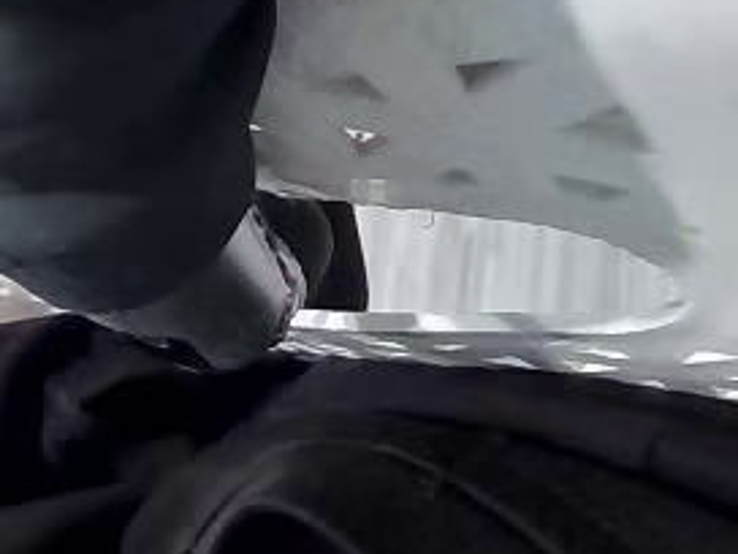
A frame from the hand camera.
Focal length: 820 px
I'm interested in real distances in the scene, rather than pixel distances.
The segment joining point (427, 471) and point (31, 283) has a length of 2 in.
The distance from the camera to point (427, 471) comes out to 4 in.
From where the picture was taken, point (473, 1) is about 3 in away.
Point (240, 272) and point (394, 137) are 1 in apart.
